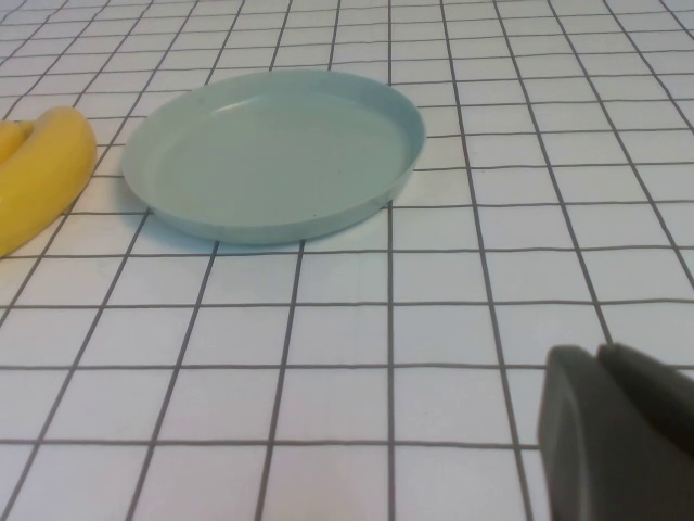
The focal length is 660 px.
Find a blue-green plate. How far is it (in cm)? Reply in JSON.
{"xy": [264, 157], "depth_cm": 42.3}
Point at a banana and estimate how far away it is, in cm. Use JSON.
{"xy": [47, 173], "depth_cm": 37.2}
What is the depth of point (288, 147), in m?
0.431
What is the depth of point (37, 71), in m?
0.552
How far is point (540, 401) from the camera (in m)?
0.272
